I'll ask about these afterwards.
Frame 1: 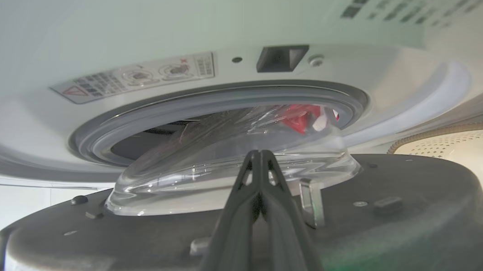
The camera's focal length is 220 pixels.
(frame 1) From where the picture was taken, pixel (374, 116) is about 0.254 m away.
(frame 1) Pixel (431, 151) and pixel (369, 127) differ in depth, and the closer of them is pixel (369, 127).
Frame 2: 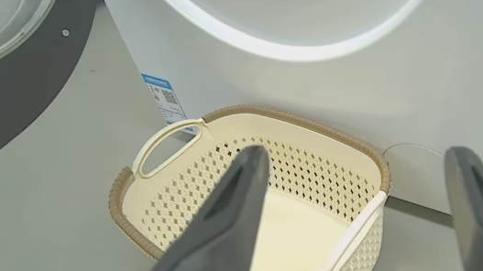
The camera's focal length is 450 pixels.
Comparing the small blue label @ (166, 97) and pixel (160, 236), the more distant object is the small blue label @ (166, 97).
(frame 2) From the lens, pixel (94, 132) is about 0.966 m away.
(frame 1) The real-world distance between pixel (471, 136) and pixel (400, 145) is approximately 0.094 m.
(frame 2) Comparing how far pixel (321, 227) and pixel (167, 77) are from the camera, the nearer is pixel (321, 227).
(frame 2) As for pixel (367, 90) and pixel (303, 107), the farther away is pixel (303, 107).
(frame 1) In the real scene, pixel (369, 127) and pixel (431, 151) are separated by 0.167 m, point to point.
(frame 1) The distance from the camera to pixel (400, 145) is 0.373 m.
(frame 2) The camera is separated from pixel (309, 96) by 0.565 m.
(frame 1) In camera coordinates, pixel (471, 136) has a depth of 0.300 m.
